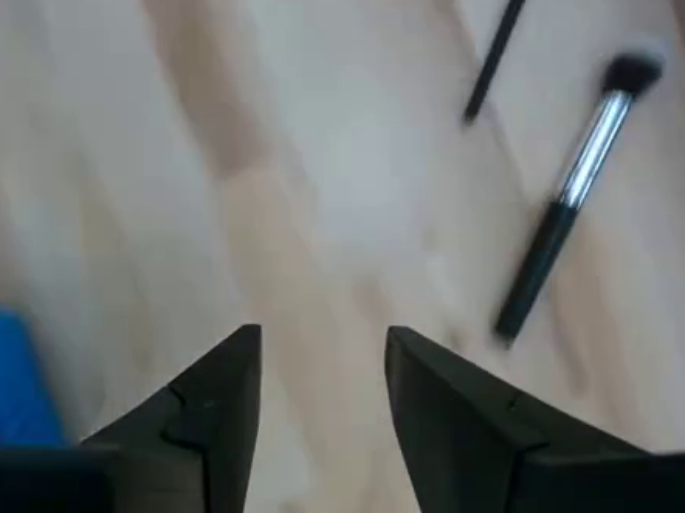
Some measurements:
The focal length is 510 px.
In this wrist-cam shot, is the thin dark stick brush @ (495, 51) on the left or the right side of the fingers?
right
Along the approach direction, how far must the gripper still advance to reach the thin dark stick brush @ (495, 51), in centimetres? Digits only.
14.3
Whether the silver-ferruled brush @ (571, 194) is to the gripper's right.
Yes
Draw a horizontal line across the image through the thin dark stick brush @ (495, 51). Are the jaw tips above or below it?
Below
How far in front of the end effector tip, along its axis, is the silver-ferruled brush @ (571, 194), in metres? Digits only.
0.120
